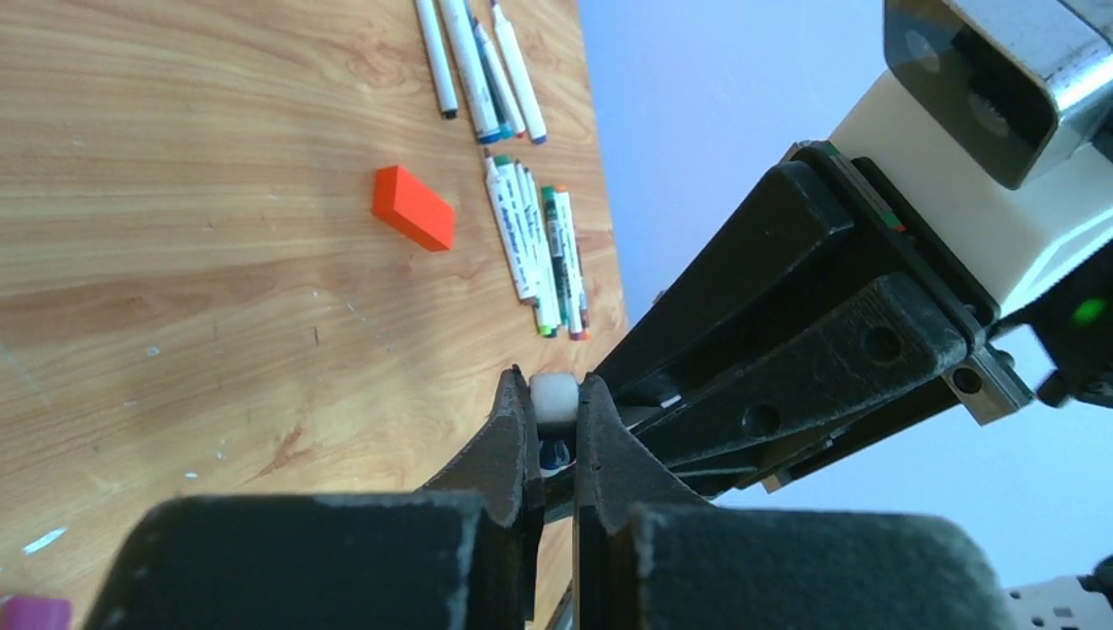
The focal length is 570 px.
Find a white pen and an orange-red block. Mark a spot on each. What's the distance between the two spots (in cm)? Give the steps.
White pen: pixel (504, 29), depth: about 42.1 cm
Orange-red block: pixel (407, 204), depth: about 27.6 cm
Difference in the image plane: about 16.3 cm
Depth difference = 42.1 - 27.6 = 14.5 cm
Distance = sqrt(difference in the image plane^2 + depth difference^2) = sqrt(16.3^2 + 14.5^2) = 21.8 cm
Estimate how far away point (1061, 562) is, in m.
0.615
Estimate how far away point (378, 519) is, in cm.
3.4
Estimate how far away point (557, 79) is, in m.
0.543
